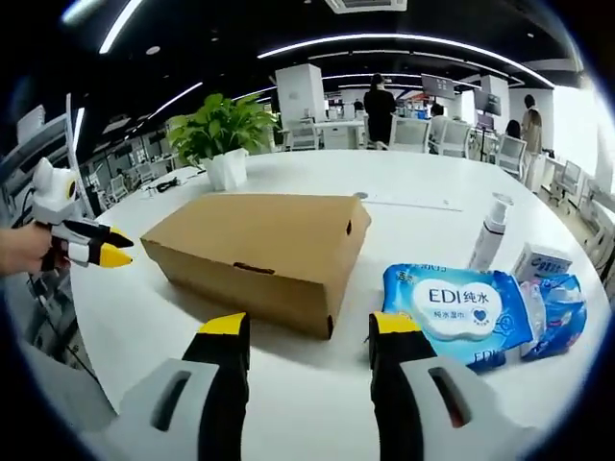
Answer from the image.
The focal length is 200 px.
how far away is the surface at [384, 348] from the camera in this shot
7.1 centimetres.
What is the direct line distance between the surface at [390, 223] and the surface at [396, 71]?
About 645.4 centimetres.
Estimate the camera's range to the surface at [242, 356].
Close to 7.2 centimetres.
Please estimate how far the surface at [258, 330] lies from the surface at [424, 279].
19.4 centimetres
